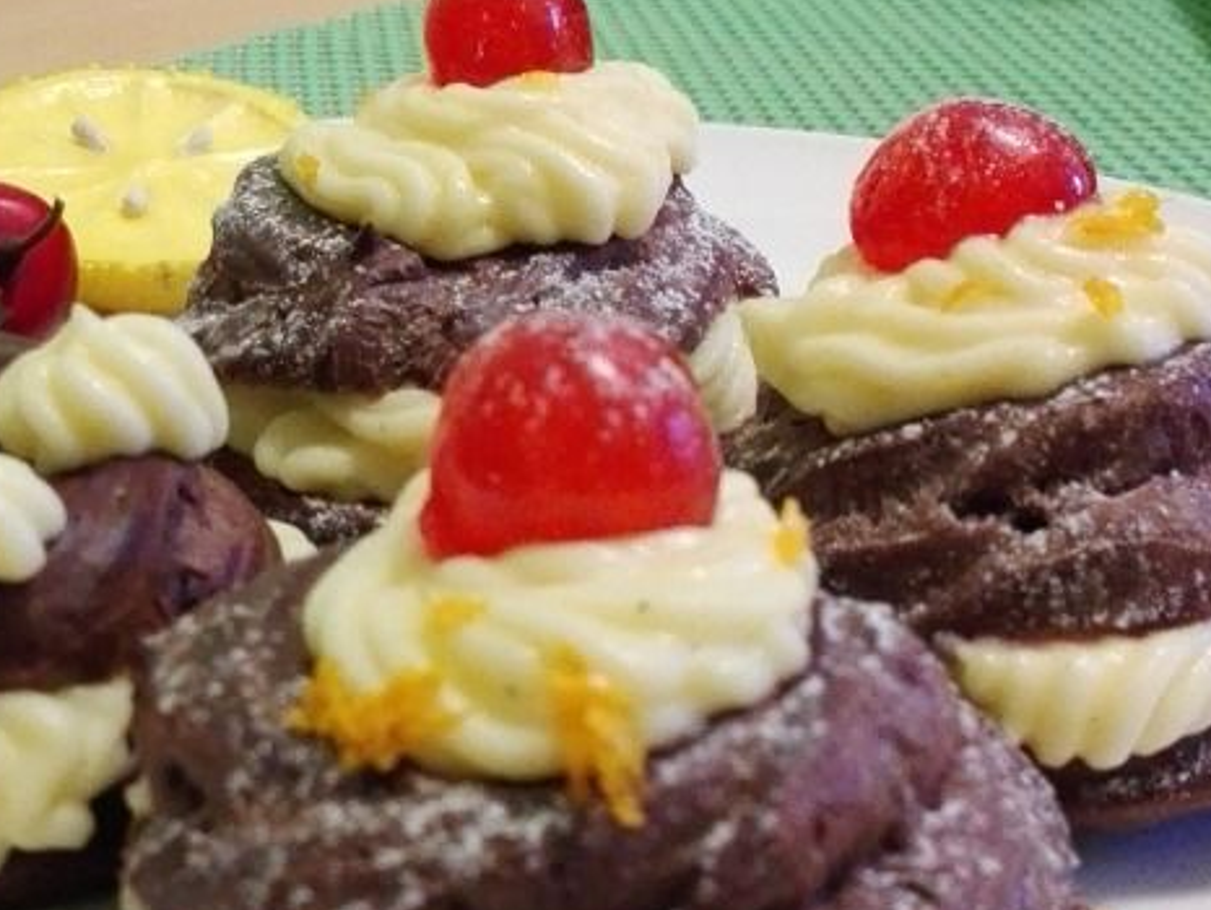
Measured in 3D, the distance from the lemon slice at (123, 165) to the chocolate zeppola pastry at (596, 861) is 212 mm.
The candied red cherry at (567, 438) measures 22 mm across.
